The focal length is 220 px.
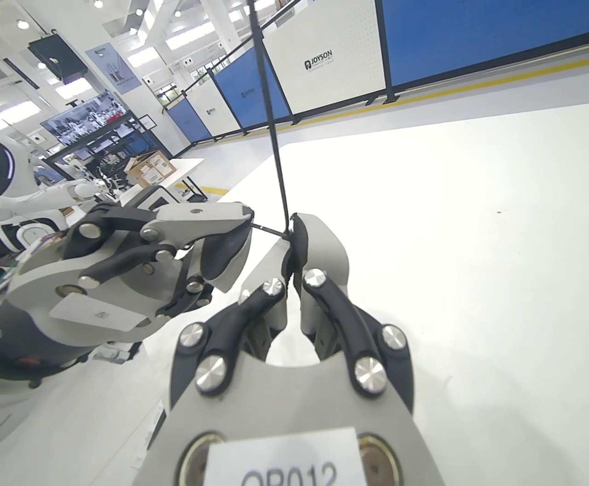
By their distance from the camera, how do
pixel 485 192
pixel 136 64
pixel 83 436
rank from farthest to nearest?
pixel 136 64 → pixel 83 436 → pixel 485 192

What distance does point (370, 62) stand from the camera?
75.51 inches

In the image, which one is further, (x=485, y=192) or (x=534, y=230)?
(x=485, y=192)

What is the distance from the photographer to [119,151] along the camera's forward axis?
3.41 meters

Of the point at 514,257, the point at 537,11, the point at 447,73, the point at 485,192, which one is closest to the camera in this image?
the point at 514,257

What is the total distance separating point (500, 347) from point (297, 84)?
9.715 ft

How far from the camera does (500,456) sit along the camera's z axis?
0.387 feet

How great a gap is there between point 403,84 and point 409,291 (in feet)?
7.71

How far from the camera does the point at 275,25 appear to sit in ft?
7.17

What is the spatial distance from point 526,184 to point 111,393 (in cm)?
169.1

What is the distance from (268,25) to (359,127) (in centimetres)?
157.5

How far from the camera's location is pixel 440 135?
352mm

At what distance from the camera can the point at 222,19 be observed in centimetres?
373.5

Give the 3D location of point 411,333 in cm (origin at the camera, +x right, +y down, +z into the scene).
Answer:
(9.8, 8.8, 17.9)

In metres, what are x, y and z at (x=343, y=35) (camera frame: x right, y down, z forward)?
(0.406, -1.777, 1.882)

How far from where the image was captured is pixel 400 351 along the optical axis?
6.5 centimetres

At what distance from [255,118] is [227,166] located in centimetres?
106.1

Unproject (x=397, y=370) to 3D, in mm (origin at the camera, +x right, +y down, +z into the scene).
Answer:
(29, 42, 62)

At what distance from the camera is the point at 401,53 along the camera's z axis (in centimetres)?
174.4

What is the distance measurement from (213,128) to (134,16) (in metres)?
2.40

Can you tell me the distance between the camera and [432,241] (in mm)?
230

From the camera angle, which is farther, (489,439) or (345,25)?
(345,25)
